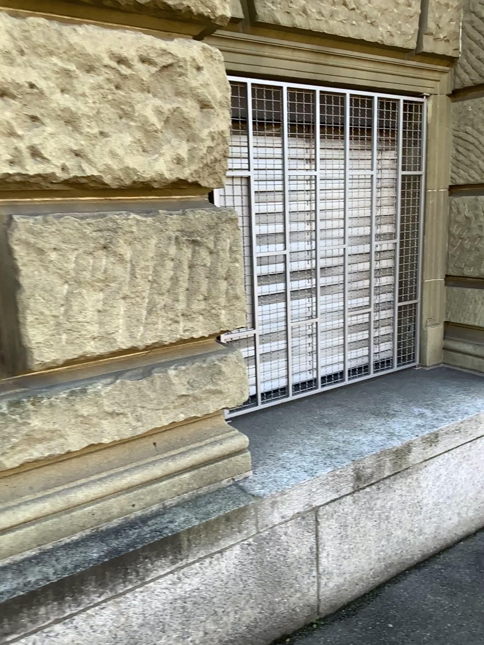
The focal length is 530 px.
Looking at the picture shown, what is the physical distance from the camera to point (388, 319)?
10.3 feet

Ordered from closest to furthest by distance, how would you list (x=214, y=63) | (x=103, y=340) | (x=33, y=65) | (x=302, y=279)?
1. (x=33, y=65)
2. (x=103, y=340)
3. (x=214, y=63)
4. (x=302, y=279)

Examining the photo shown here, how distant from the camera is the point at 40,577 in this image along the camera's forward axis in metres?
1.49

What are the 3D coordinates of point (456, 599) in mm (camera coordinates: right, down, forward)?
(876, 1157, 2176)

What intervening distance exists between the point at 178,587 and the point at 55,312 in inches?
38.4

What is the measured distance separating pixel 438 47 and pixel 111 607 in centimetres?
293

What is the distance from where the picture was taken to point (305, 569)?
2.06 m

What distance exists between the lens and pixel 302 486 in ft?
6.47

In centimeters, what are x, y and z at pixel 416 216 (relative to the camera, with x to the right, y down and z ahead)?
(101, -57, 309)

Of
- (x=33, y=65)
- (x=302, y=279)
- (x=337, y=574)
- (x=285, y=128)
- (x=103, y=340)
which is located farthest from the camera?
(x=302, y=279)

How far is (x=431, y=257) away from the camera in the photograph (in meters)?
3.09

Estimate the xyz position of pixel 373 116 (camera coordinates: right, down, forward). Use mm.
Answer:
(688, -1039, 2783)

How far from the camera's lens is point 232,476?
1955mm

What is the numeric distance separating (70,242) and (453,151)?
7.67 feet

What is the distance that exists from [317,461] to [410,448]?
0.48 m

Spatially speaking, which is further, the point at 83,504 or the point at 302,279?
the point at 302,279

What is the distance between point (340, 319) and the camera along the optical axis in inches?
119

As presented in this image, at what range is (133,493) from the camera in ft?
5.80

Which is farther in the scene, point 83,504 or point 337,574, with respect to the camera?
point 337,574

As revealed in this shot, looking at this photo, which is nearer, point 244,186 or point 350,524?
point 350,524

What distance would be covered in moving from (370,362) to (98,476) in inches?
75.5

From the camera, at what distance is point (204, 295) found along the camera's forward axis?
5.83 ft

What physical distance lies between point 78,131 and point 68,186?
0.57 feet
